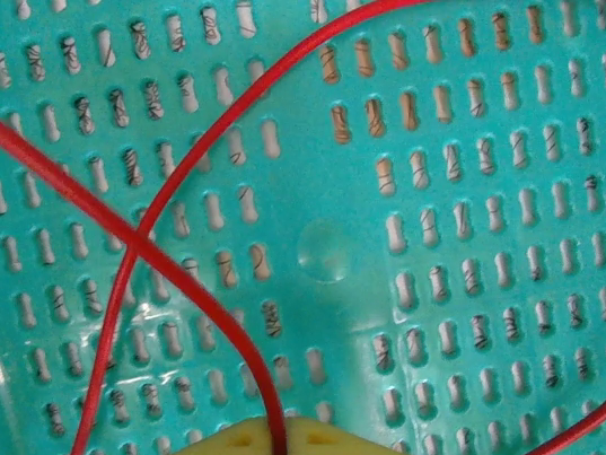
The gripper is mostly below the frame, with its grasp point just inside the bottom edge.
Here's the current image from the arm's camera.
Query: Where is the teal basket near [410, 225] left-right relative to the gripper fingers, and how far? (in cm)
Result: Right 3.5 cm
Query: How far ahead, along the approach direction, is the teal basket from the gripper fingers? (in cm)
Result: 4.0 cm
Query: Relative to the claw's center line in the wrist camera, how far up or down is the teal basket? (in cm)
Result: Up 3.4 cm
